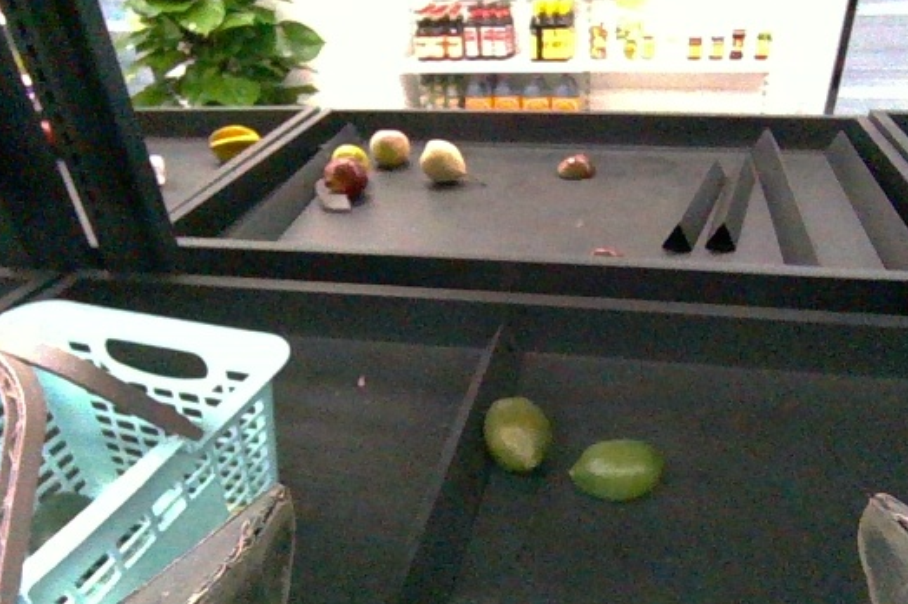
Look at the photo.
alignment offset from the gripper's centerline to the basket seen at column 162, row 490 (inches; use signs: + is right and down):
[-9.4, 8.8]
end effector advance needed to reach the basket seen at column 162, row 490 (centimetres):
26.4
